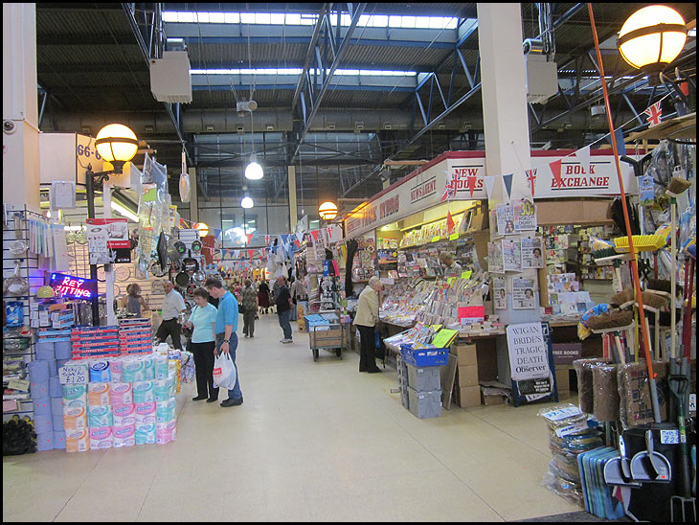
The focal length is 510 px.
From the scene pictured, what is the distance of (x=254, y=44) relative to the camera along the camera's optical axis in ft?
37.7

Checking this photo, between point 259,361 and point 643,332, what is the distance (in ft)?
25.0

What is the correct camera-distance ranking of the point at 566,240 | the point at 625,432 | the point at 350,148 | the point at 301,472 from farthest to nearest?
the point at 350,148, the point at 566,240, the point at 301,472, the point at 625,432

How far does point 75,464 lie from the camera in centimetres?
454

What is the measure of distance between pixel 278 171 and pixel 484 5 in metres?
17.1

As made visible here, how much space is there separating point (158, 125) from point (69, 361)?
11183mm

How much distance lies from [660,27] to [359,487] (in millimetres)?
4160

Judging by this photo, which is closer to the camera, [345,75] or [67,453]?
[67,453]

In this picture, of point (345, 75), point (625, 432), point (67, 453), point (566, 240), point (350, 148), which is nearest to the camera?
point (625, 432)

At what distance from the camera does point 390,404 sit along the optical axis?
20.1 feet

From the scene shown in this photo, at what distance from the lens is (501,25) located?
6.14m

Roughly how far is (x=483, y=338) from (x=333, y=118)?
34.5ft

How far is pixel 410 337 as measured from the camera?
700cm

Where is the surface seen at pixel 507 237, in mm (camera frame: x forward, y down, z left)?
(5949, -294, -1836)

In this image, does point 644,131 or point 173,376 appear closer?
point 644,131

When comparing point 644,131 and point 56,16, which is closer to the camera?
point 644,131

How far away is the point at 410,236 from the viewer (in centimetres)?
969

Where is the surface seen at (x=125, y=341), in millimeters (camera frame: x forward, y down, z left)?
(5332, 820, 2322)

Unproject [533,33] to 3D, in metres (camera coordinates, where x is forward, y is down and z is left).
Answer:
(11.07, -4.95, -3.97)

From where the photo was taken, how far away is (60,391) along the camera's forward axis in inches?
197

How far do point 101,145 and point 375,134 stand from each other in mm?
15141

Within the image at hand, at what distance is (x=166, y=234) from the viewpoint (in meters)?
9.12

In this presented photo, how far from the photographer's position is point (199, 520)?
3271 millimetres
